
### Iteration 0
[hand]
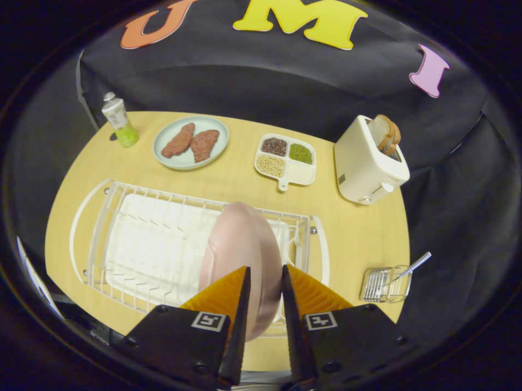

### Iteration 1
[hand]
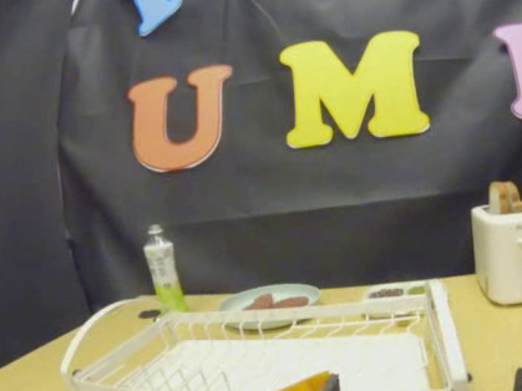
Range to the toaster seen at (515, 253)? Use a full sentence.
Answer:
In camera coordinates, the toaster seen at (515, 253) has a depth of 51.3 cm.
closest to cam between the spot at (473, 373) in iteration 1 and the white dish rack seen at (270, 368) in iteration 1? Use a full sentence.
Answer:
Of the white dish rack seen at (270, 368) in iteration 1 and the spot at (473, 373) in iteration 1, the one nearer the lens is the spot at (473, 373) in iteration 1.
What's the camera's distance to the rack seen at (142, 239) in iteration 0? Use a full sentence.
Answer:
The distance from the camera to the rack seen at (142, 239) in iteration 0 is 29.2 cm.
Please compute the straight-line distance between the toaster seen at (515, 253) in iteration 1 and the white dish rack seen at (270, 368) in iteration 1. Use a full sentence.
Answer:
The toaster seen at (515, 253) in iteration 1 and the white dish rack seen at (270, 368) in iteration 1 sit about 41.0 cm from each other.
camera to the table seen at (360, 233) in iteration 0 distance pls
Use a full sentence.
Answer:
The table seen at (360, 233) in iteration 0 is at a depth of 41.3 cm.
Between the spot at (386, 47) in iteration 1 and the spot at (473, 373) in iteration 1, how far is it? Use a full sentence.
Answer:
The spot at (386, 47) in iteration 1 lies at a distance from the spot at (473, 373) in iteration 1 of about 85.1 cm.
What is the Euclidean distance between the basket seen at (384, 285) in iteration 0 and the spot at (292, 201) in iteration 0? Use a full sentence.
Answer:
From the basket seen at (384, 285) in iteration 0 to the spot at (292, 201) in iteration 0 it is 33.3 cm.
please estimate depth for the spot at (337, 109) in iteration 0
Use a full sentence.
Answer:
The spot at (337, 109) in iteration 0 sits 49.2 cm from the camera.
